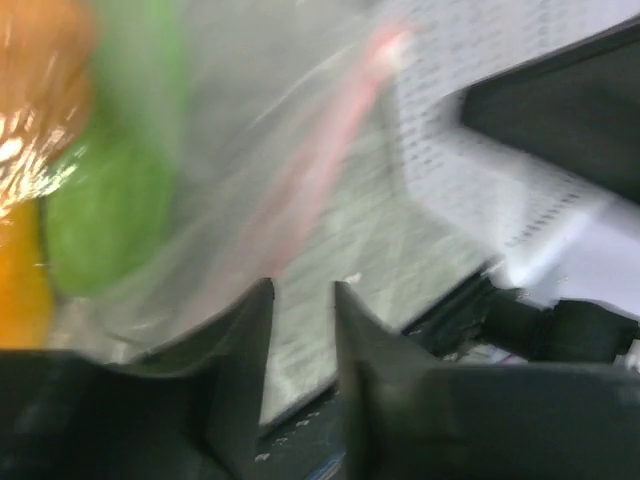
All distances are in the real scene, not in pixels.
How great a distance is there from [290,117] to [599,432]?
21.6 cm

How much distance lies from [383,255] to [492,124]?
19.8cm

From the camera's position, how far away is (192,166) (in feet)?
0.64

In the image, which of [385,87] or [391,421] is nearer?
[391,421]

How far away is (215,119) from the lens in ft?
0.64

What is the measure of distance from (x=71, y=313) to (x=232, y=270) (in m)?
0.08

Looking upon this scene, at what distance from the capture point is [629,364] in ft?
1.07

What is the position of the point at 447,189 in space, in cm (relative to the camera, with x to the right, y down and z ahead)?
(10.7, -4.4, 32.5)

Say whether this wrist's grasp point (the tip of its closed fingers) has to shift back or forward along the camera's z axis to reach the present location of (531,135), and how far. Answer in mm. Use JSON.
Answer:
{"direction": "back", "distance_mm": 31}

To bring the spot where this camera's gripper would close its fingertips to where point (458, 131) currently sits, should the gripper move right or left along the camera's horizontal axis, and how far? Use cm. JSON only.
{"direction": "right", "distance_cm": 5.1}

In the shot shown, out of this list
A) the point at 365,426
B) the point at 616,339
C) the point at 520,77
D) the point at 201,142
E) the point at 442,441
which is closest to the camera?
the point at 442,441

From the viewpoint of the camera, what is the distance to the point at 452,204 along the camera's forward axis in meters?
0.32

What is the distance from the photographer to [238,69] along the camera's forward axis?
19.7cm

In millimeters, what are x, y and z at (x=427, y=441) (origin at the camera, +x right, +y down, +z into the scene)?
(9, 17, 32)

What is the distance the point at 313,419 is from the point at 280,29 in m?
0.27

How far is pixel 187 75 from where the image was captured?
0.18 m

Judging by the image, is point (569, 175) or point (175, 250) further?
point (175, 250)

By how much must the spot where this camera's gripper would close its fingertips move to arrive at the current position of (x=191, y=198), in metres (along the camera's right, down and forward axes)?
(-0.058, -0.040, 0.048)

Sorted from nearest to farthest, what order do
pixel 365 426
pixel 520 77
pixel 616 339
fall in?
pixel 365 426
pixel 520 77
pixel 616 339

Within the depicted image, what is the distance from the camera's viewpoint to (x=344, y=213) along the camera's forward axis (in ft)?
0.89

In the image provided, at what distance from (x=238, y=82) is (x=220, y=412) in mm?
172

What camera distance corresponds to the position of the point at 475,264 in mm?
424

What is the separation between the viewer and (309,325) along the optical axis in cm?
27.7

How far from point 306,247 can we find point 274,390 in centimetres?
10.2

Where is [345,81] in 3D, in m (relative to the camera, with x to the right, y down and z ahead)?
(0.017, -0.101, 0.244)

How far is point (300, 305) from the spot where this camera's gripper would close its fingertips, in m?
0.12

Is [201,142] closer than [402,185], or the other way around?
[201,142]
